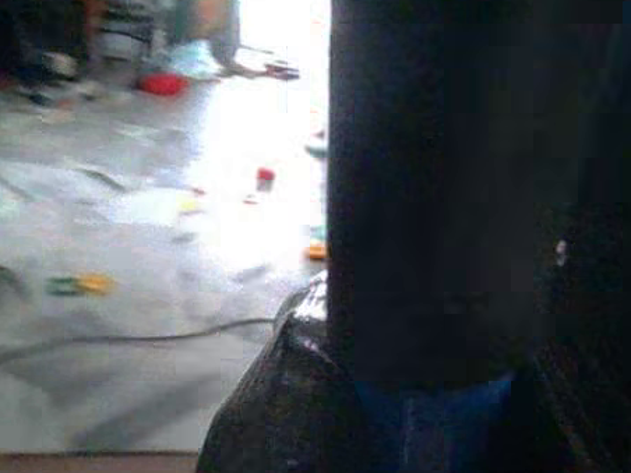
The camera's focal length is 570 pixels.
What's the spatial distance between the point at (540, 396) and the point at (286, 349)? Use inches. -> 1.2 inches
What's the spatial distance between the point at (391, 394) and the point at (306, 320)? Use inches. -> 0.5 inches
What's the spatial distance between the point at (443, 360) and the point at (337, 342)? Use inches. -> 0.5 inches
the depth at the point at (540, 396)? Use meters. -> 0.062 meters
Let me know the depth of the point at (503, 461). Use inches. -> 2.7 inches
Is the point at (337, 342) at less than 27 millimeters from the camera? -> Nope
